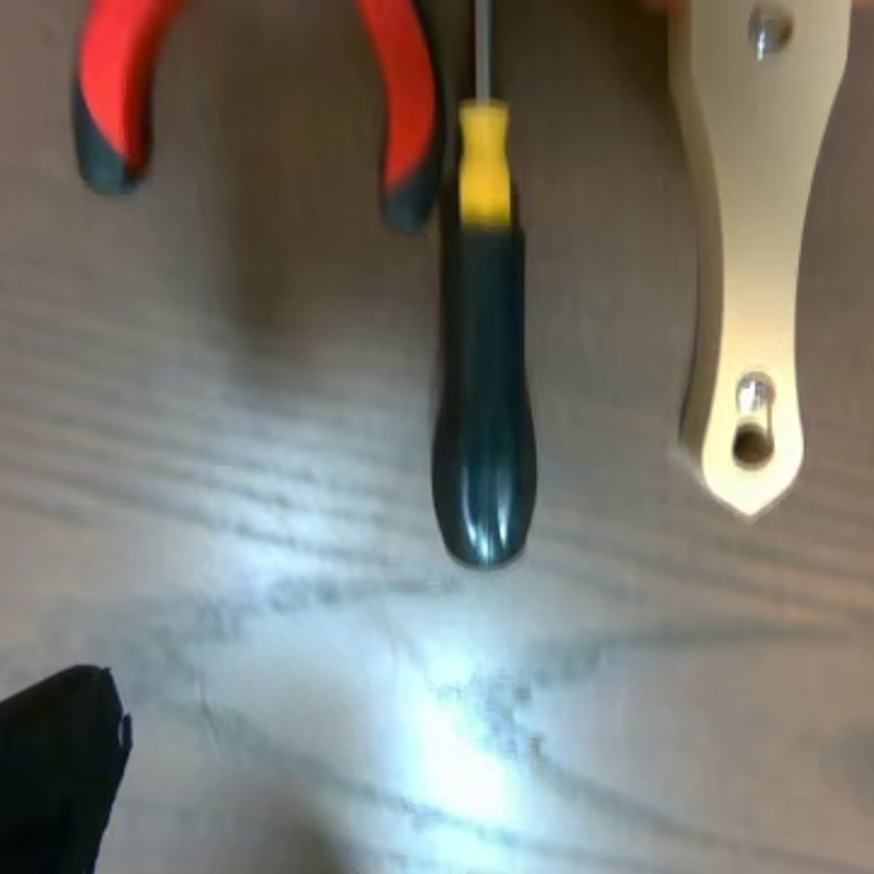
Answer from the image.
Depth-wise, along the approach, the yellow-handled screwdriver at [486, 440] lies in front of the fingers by 8.1 centimeters.
